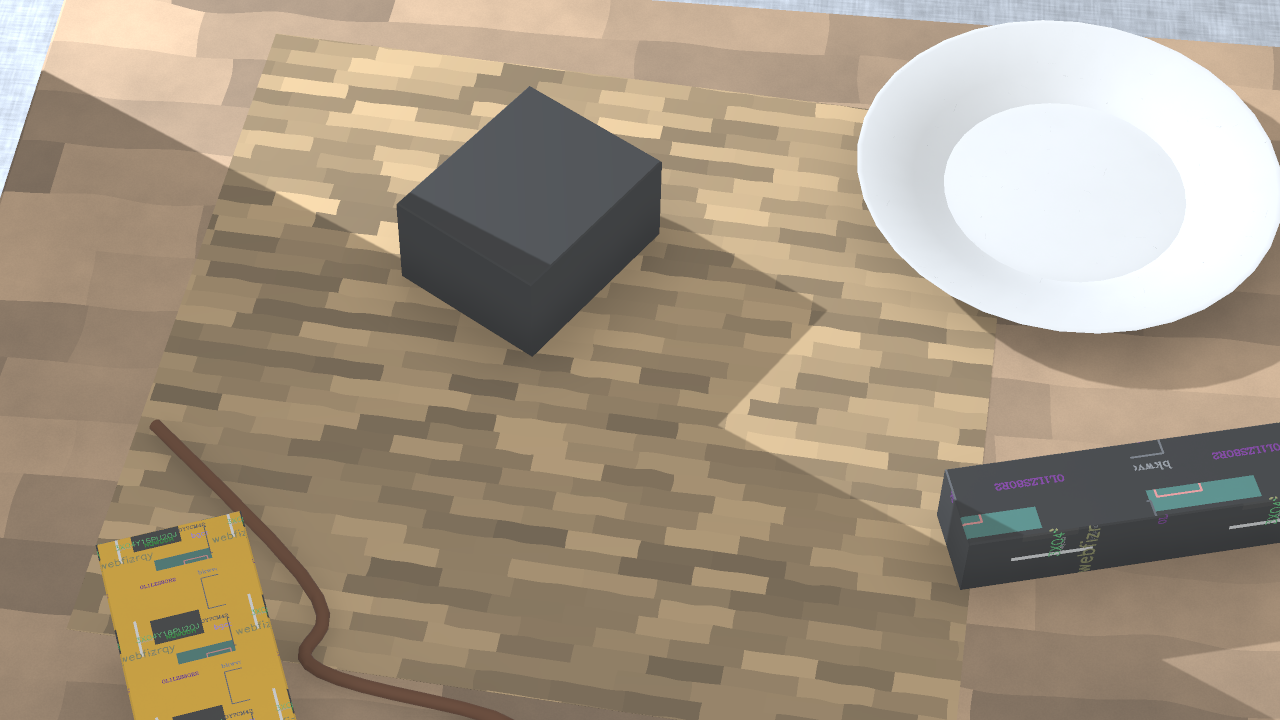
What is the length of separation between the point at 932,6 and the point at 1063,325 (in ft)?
5.079

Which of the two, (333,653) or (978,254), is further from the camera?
(978,254)

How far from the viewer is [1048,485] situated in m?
1.301

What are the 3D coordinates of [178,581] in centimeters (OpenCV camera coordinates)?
(-20.7, 9.9, 119.6)

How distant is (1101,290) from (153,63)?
551mm

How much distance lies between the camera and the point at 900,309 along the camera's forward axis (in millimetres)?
1422

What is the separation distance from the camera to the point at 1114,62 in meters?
1.520

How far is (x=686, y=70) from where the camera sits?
153.1 centimetres

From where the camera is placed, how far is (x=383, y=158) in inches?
58.41

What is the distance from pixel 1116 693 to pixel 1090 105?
0.387 metres

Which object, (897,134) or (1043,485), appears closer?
(1043,485)

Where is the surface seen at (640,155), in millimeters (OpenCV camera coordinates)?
(0, -108, 1408)

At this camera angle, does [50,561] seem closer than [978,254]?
Yes

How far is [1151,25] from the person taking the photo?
2.879m

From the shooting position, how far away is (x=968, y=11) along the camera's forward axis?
2.888 m

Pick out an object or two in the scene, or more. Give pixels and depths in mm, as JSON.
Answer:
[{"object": "plate", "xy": [1069, 176], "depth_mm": 1479}]

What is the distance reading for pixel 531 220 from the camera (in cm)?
137.8

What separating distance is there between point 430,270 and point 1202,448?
16.07 inches
